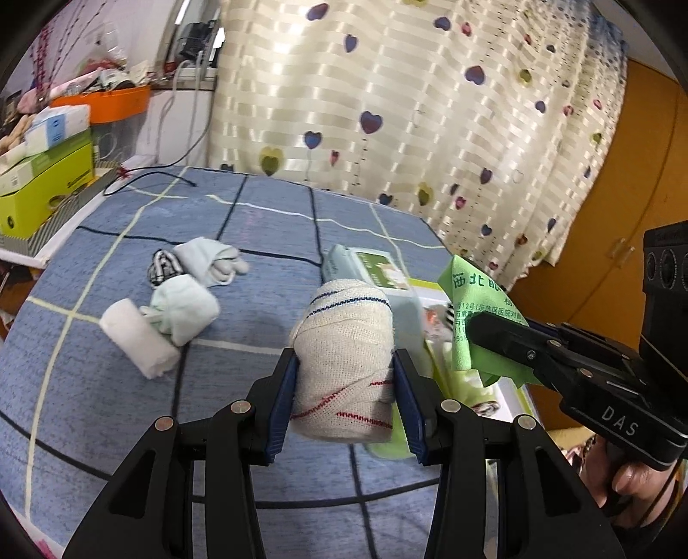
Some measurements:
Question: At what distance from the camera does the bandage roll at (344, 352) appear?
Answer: approx. 0.102 meters

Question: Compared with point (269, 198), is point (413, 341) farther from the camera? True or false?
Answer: false

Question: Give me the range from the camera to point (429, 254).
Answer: approx. 0.572 meters

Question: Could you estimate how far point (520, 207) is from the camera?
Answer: approx. 0.793 meters

